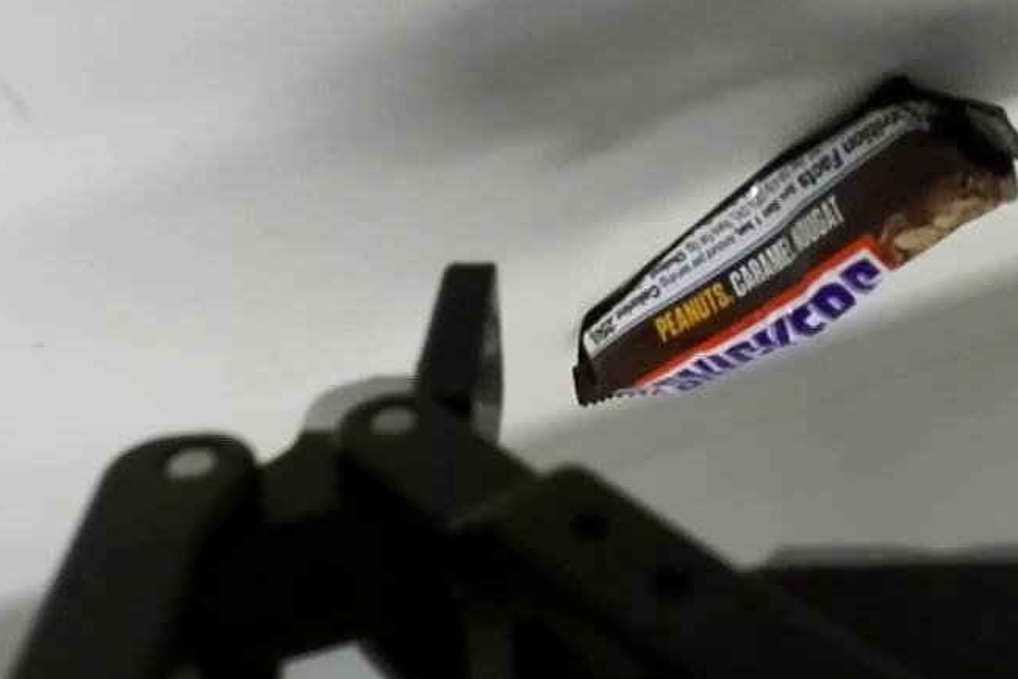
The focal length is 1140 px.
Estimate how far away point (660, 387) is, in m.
0.267
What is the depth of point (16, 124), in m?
0.159
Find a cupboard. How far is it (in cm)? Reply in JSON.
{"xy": [52, 279], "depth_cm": 19.7}
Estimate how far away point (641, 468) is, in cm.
41.1
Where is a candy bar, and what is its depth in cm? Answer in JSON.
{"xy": [801, 263], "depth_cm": 23.1}
